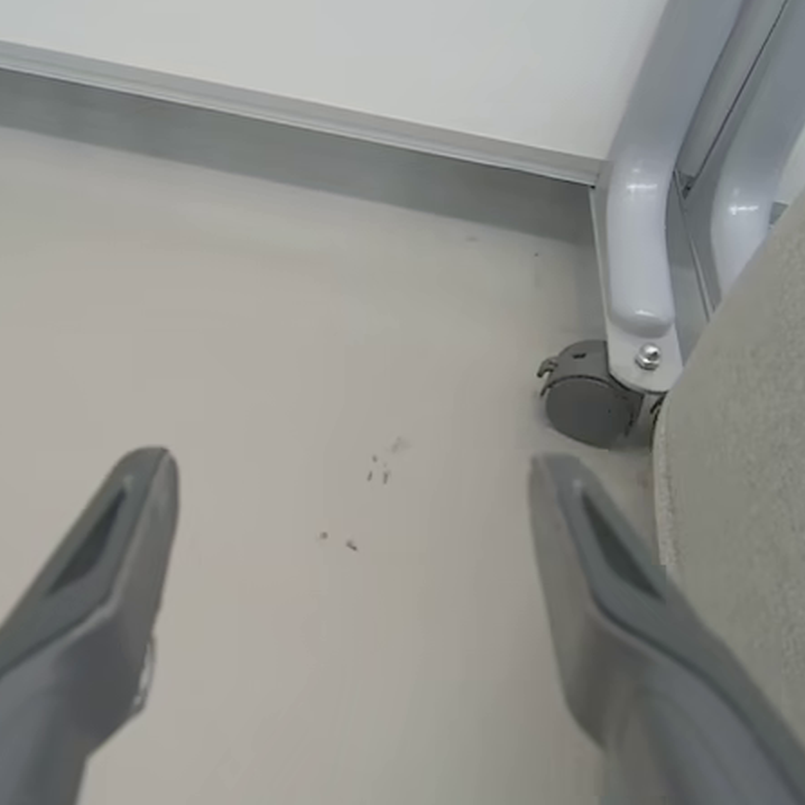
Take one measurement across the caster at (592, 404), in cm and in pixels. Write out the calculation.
True size: about 6.0 cm
Edges: (558, 357), (619, 440)
Size in pixels = sqrt((619 - 558)^2 + (440 - 357)^2) = 103 px
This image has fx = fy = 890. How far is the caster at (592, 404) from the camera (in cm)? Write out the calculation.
Distance = focal length * true size / size in pixels = 890 * 6.0 / 103 = 51.8 cm
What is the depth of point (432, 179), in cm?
69.7
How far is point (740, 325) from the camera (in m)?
0.33
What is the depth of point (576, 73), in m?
0.56
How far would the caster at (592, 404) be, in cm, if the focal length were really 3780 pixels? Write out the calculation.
Distance = focal length * true size / size in pixels = 3780 * 6.0 / 103 = 220.2 cm
